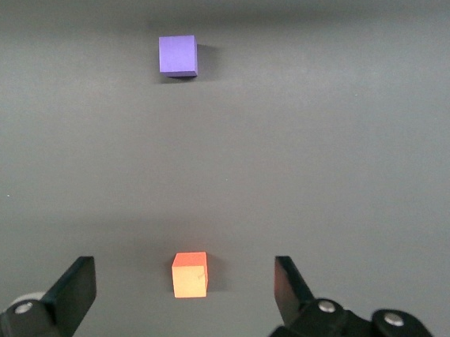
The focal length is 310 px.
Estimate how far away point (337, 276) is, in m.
0.612
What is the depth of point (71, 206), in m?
0.637
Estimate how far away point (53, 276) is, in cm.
66.1
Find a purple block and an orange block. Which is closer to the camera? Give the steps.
Purple block: at (176, 50), depth ≈ 52.7 cm
Orange block: at (189, 264), depth ≈ 58.1 cm
Depths: 52.7 < 58.1
Closer: purple block
